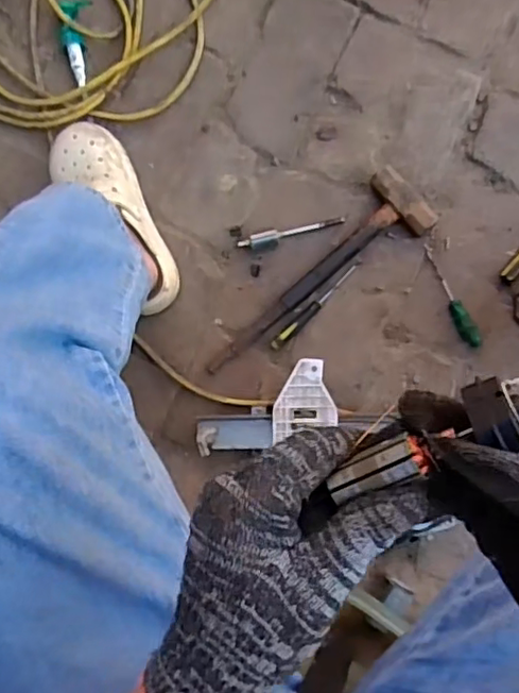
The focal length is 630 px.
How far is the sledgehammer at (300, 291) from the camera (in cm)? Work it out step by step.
Edge pixels: (211, 372), (404, 179)
Actual span parallel to the image plane ≈ 36.6 cm
Span in pixels = √((404 − 211)² + (372 − 179)²) = 273 px
Distance = focal length × actual span ÷ span in pixels = 630 × 36.6 ÷ 273 = 84.5 cm
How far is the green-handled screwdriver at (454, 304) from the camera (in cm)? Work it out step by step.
Edge pixels: (424, 249), (481, 345)
Actual span parallel to the image plane ≈ 15.1 cm
Span in pixels = √((481 − 424)² + (345 − 249)²) = 112 px
Distance = focal length × actual span ÷ span in pixels = 630 × 15.1 ÷ 112 = 84.9 cm
